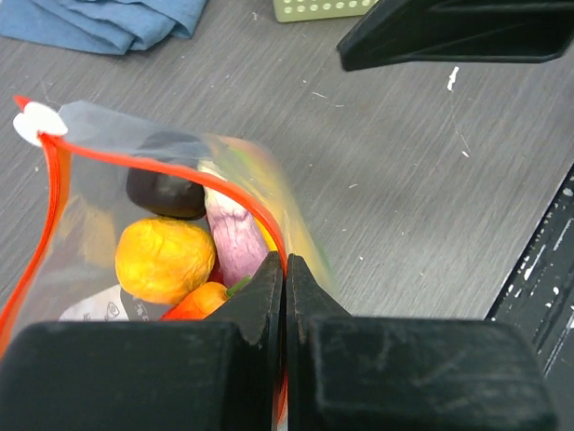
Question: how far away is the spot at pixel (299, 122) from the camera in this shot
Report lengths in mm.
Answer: Approximately 408 mm.

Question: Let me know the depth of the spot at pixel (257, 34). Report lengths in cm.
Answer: Approximately 44 cm.

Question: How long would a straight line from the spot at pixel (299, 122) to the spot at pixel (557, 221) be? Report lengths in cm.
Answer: Approximately 28 cm.

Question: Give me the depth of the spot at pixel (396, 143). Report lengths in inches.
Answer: Approximately 15 in.

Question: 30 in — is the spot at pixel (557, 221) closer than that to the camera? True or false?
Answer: True.

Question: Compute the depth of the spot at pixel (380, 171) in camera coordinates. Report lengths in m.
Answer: Approximately 0.39 m.

